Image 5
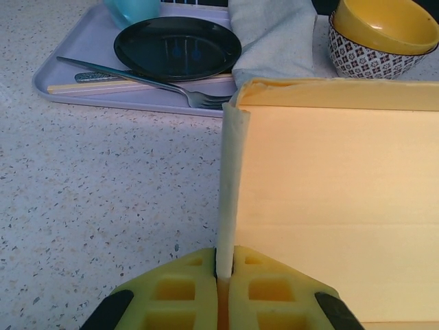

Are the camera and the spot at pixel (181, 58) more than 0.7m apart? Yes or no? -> No
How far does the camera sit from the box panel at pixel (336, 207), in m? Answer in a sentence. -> It's roughly 0.115m from the lens.
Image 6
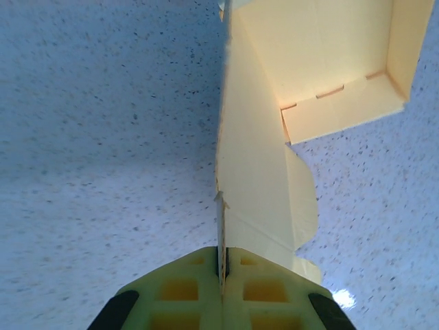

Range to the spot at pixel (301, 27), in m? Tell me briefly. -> About 0.187m from the camera.
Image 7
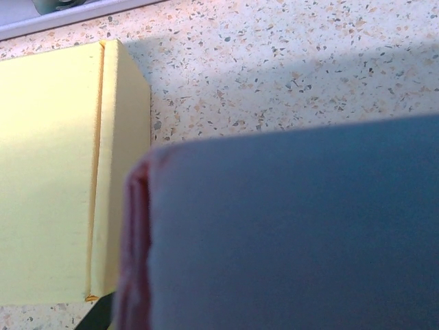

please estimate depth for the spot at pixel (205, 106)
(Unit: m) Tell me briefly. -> 0.143m from the camera.
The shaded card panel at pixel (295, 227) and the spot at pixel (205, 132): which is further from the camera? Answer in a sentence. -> That's the spot at pixel (205, 132).
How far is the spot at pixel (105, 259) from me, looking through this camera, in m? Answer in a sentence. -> The spot at pixel (105, 259) sits about 0.089m away.
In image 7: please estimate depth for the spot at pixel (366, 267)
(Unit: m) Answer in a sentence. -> The depth is 0.071m.
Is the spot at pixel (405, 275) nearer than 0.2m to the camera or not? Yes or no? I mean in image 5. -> Yes
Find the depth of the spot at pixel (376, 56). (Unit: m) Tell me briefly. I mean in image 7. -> 0.133m, roughly.
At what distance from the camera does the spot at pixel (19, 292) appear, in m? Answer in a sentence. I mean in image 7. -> It's about 0.091m away.
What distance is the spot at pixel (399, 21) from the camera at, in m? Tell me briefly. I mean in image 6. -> Somewhere near 0.183m.
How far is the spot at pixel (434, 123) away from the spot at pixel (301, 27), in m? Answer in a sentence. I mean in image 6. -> I get 0.220m.
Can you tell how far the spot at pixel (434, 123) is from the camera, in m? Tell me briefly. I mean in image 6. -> Roughly 0.296m from the viewpoint.
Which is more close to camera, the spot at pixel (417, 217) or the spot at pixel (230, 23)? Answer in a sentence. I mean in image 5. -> The spot at pixel (417, 217) is in front.
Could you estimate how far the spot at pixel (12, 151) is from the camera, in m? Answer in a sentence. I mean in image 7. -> It's about 0.105m away.
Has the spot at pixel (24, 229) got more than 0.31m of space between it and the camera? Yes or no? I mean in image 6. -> No
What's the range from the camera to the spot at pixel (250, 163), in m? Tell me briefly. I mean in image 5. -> 0.107m from the camera.
